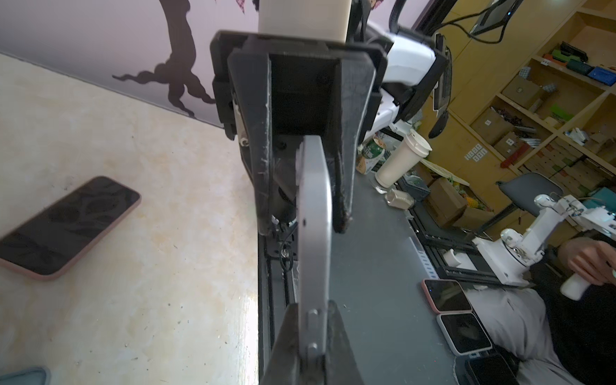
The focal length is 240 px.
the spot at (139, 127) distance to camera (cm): 47.9
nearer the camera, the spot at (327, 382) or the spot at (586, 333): spot at (327, 382)
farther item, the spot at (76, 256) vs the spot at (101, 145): spot at (101, 145)
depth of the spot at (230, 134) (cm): 15.9
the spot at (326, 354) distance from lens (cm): 6.9
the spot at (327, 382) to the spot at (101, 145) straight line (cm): 52.2
